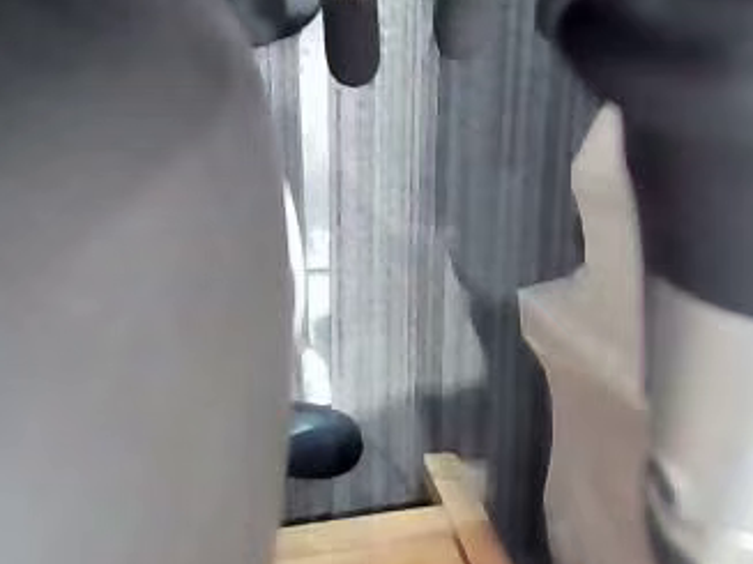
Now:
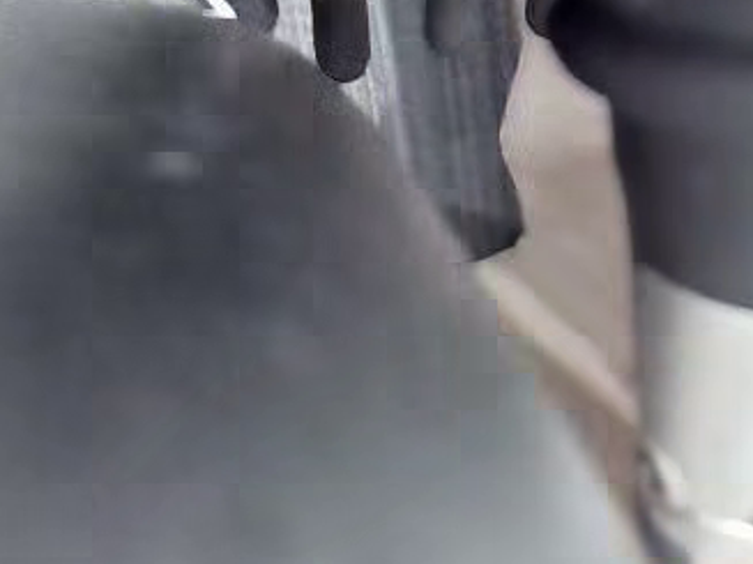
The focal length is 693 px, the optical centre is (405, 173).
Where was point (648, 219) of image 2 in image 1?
on the gripper
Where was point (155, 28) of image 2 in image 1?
on the gripper
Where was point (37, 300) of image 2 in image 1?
out of view
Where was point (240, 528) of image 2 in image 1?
out of view
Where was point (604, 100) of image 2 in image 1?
on the gripper
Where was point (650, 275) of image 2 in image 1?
on the gripper
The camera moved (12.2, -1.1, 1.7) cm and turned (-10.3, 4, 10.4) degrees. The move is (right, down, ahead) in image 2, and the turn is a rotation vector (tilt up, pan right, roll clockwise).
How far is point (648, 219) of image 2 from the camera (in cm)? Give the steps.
Match in image 1: it moves with the camera, so can't triangulate
Depth ~ 6.0 cm
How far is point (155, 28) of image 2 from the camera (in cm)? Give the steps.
Match in image 1: it moves with the camera, so can't triangulate
Depth ~ 10.2 cm
